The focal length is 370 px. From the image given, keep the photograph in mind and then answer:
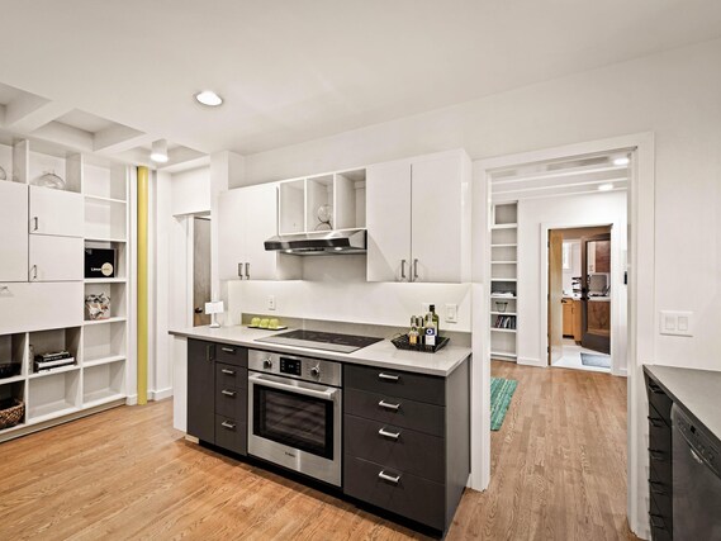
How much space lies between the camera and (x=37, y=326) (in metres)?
3.19

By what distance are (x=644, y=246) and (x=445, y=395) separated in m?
1.36

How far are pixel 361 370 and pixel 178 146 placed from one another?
10.3 feet

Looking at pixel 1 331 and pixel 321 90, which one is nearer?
pixel 321 90

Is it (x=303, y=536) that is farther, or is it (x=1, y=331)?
(x=1, y=331)

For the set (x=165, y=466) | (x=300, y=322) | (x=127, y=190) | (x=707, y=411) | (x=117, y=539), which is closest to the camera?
(x=707, y=411)

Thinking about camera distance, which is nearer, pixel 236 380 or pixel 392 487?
pixel 392 487

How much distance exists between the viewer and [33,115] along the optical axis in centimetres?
270

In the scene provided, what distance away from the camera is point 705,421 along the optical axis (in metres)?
1.36

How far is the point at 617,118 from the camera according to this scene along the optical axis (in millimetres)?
2180

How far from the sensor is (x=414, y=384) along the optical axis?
207 centimetres

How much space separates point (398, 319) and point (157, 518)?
196 centimetres

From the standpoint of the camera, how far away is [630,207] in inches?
87.5

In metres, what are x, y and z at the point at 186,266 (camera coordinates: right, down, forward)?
(-2.09, -0.05, 4.40)

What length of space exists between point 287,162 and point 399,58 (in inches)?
62.8

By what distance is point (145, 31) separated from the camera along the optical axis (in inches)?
70.4

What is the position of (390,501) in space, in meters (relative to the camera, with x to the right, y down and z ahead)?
(0.17, 1.31, 2.13)

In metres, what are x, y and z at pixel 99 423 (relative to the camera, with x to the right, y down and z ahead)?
(-2.51, 1.47, 3.48)

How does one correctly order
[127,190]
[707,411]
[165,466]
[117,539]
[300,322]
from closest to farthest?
[707,411]
[117,539]
[165,466]
[300,322]
[127,190]

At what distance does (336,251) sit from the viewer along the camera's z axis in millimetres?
2846

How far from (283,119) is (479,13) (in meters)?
1.59

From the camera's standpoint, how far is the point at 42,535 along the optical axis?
1975 millimetres

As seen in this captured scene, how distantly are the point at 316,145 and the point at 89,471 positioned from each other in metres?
3.06
